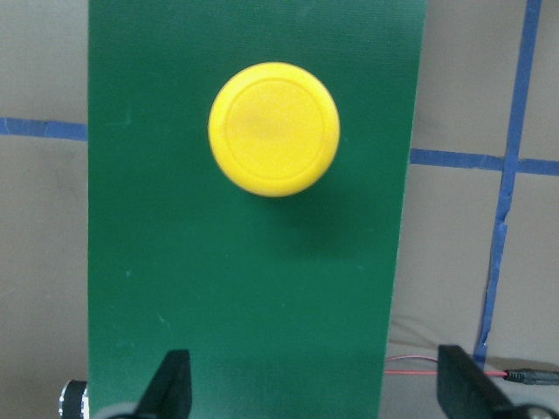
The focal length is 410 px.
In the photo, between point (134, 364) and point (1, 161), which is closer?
point (134, 364)

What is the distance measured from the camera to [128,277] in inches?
7.62

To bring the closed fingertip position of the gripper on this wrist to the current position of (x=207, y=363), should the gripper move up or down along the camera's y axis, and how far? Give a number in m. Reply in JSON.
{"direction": "down", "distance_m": 0.020}

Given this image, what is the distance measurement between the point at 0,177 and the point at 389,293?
0.240 metres

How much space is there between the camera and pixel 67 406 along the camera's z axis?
0.765 ft

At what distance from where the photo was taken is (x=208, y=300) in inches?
7.82

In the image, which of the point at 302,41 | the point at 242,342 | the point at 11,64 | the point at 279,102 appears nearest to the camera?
the point at 279,102

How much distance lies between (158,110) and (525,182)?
242mm

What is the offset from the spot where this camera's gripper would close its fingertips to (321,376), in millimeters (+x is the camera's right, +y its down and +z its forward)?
(9, 28, 49)

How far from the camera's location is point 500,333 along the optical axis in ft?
0.964

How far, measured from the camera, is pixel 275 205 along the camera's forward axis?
0.193 m

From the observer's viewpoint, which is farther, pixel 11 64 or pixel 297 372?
pixel 11 64

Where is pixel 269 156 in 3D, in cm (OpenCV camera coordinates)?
(-0.4, -1.8, 14.0)

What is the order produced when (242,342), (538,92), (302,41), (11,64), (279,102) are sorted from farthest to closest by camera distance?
(538,92)
(11,64)
(242,342)
(302,41)
(279,102)

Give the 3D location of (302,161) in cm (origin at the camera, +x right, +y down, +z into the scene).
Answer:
(0.7, -1.7, 14.1)

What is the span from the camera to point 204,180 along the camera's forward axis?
18.9cm

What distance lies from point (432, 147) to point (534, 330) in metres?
0.157

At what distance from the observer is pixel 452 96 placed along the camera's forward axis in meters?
0.263

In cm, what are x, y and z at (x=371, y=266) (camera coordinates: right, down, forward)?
(4.4, 2.8, 20.0)

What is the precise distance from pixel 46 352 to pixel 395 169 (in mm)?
251

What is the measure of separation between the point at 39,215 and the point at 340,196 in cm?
19.0

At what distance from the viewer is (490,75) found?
10.35 inches

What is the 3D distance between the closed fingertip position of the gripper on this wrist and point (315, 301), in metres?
0.044

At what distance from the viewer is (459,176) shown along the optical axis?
272mm

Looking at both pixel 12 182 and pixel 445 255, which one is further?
pixel 445 255

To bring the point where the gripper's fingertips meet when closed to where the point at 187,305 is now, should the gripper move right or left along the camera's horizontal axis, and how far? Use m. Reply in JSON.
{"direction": "left", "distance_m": 0.058}

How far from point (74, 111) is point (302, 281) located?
17.3 cm
